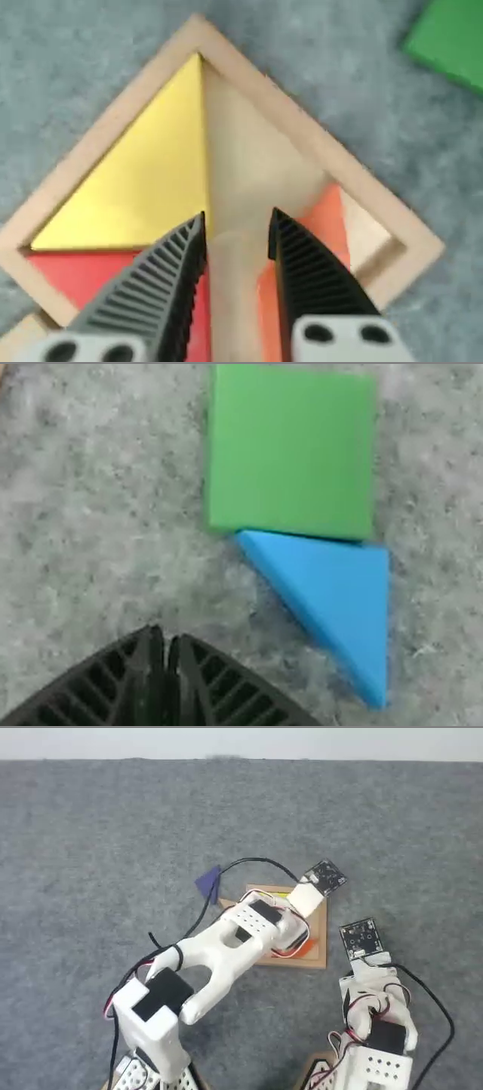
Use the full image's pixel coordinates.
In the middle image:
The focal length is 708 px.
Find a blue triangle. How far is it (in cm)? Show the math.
Location: (332, 602)
Opposite edges: (302, 626), (388, 555)
Size in the image = sqrt((388 - 302)**2 + (626 - 555)**2) = 112 px
Actual size ~ 2.5 cm
Distance from the camera = focal length * actual size / size in the image = 708 * 2.5 / 112 = 15.8 cm
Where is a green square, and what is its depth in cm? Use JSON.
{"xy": [290, 451], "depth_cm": 15.1}
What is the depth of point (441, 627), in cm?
16.8
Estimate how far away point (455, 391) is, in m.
0.18
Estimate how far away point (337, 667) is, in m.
0.15
